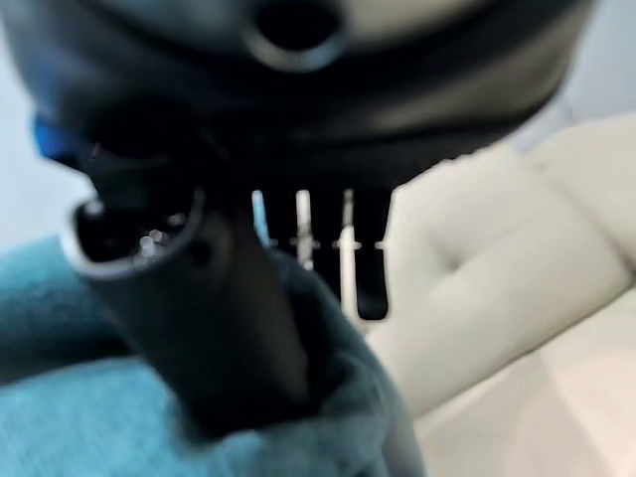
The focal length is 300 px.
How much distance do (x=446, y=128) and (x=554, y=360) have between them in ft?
1.674

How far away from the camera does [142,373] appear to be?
63 mm

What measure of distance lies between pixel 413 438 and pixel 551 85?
0.087 m

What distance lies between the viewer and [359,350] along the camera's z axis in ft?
0.252

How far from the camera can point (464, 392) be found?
0.461 metres

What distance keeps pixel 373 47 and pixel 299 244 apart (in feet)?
0.312

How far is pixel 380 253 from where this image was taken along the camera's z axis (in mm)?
137

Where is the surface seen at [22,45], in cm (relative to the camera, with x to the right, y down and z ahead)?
(-4.1, -2.8, 4.0)

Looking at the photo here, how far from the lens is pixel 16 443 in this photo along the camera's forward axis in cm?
5.6

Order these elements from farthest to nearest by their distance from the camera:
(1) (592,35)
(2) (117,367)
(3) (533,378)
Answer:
1. (1) (592,35)
2. (3) (533,378)
3. (2) (117,367)

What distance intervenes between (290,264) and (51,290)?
57mm

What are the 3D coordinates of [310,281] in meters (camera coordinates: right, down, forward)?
(-0.002, 0.010, 0.087)

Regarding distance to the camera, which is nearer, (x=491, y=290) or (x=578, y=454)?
(x=578, y=454)

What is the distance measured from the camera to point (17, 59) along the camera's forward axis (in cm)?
4.2

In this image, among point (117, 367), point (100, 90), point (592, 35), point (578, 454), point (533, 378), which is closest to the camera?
point (100, 90)

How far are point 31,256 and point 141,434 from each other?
51mm

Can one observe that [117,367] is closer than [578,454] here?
Yes

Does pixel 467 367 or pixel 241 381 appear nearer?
pixel 241 381

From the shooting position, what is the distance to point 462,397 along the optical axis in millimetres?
460

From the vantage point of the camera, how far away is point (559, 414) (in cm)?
36.1

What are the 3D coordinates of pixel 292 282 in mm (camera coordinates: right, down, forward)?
(-7, 10, 86)

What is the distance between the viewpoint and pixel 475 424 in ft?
1.381

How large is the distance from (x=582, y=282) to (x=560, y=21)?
1.735 feet
